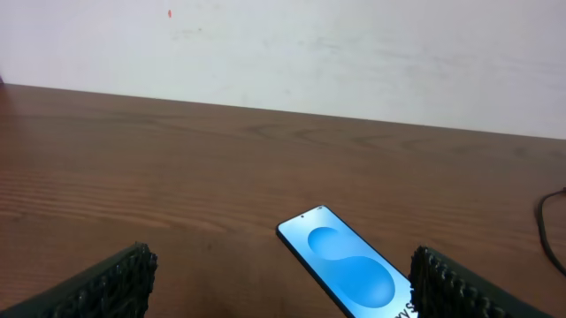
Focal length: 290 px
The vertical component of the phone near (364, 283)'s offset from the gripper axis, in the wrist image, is 15.1 cm down.
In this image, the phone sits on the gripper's right.
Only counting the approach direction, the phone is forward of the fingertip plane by 11.9 cm.
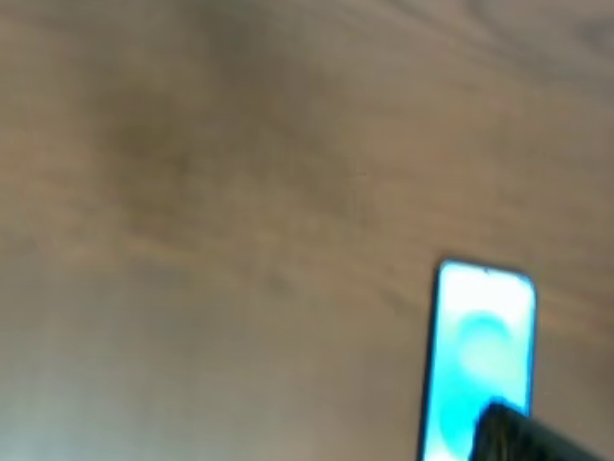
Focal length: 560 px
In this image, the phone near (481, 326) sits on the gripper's right.
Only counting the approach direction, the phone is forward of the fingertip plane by 23.9 cm.
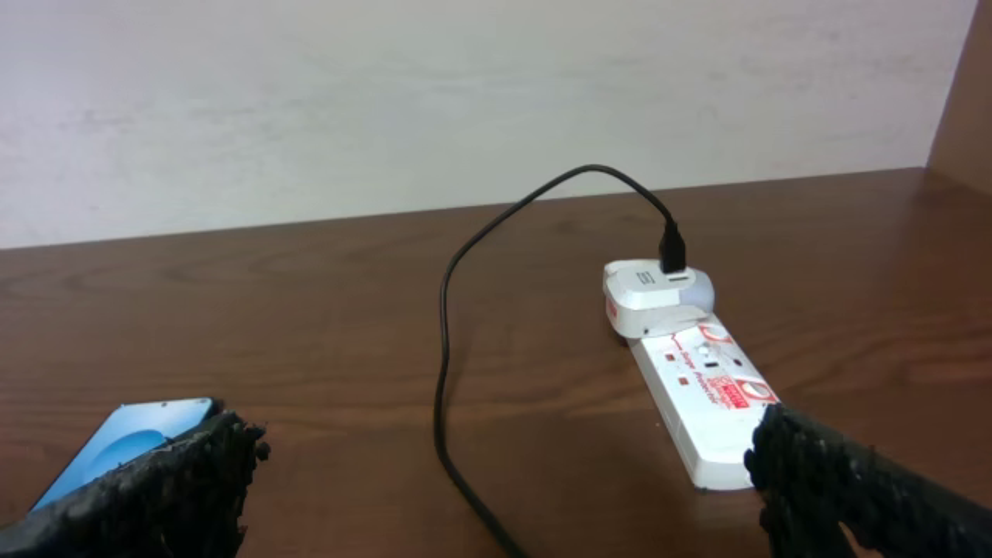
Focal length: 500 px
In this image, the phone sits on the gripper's left.
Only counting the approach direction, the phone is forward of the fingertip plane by 18.9 cm.
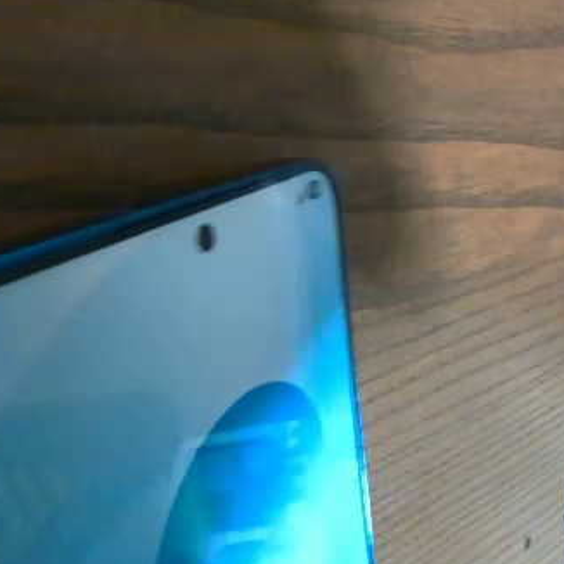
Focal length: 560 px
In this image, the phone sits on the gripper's left.
